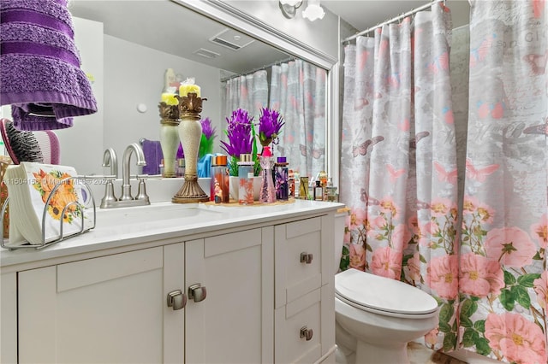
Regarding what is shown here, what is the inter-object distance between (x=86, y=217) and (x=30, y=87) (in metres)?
0.31

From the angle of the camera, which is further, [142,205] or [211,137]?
[211,137]

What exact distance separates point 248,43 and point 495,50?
50.9 inches

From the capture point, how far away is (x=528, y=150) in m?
1.43

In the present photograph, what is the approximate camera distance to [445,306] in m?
1.58

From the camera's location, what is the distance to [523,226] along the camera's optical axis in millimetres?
1434

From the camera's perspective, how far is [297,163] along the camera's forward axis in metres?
1.88

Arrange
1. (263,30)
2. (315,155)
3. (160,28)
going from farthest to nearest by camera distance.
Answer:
(315,155) → (263,30) → (160,28)

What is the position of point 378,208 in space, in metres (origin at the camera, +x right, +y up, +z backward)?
(0.69, -0.17, -1.85)

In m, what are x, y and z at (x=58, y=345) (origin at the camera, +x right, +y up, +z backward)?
(-0.40, -0.30, -0.52)

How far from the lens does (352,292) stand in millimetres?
1421

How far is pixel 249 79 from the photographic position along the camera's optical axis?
1563 mm

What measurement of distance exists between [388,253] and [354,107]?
101cm

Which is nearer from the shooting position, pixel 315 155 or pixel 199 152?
pixel 199 152

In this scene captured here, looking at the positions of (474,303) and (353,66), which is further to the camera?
(353,66)

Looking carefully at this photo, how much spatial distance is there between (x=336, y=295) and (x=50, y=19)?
145 cm

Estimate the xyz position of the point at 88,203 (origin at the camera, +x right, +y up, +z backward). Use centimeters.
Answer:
(-66, -8, -99)

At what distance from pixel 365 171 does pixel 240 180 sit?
42.3 inches

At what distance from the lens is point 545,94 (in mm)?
1375

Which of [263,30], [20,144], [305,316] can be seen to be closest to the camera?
[20,144]

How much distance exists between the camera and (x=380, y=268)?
1829 millimetres

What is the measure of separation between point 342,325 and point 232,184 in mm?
885

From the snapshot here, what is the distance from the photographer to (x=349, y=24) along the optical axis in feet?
7.00
